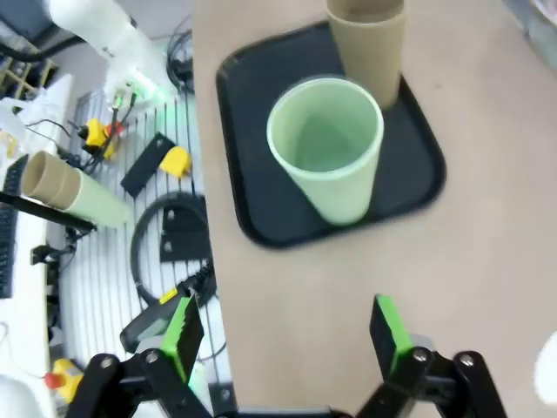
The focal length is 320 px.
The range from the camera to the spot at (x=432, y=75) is 39 centimetres.
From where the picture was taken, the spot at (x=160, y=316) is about 50 centimetres away.
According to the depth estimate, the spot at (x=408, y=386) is 8 centimetres from the camera.
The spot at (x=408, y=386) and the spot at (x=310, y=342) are 28 centimetres apart.
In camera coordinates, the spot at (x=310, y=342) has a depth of 34 centimetres.
